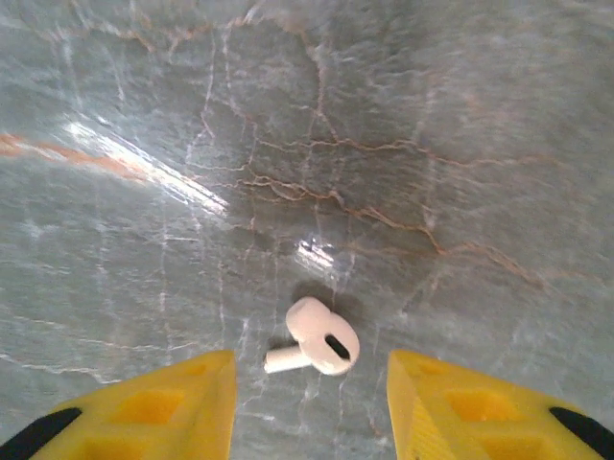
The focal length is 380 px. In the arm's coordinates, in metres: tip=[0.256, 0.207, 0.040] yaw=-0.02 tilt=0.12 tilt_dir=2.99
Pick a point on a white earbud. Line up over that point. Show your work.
White earbud: at (329, 347)
Going straight down, the gripper lands at: (316, 337)
Offset right in the picture ≈ 0.003 m
Offset up in the picture ≈ -0.002 m
Picture right, in the arm's axes = (cos(yaw), sin(yaw)) = (cos(-0.02), sin(-0.02)) = (1.000, -0.020)
Picture up, in the arm's axes = (-sin(yaw), cos(yaw)) = (0.020, 1.000)
Move = offset right × picture right + offset up × picture up = 0.003 × (1.000, -0.020) + (-0.002) × (0.020, 1.000) = (0.003, -0.002) m
Target = tip + move = (0.256, 0.207) + (0.003, -0.002) = (0.259, 0.205) m
Length of the move = √(0.003² + (-0.002)²) = 0.004 m
Lined up before the move (within 0.02 m)? 0.004 < 0.02, so yes
